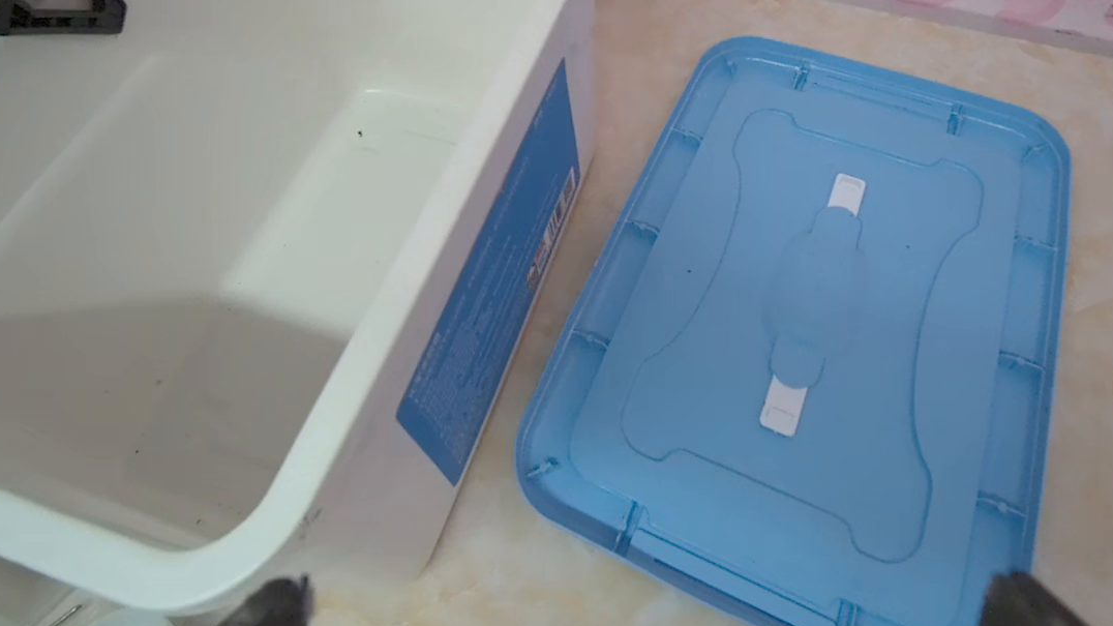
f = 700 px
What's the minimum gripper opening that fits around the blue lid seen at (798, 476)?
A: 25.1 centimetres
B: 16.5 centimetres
A
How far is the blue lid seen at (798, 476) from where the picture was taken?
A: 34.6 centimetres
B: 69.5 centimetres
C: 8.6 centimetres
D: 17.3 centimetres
A
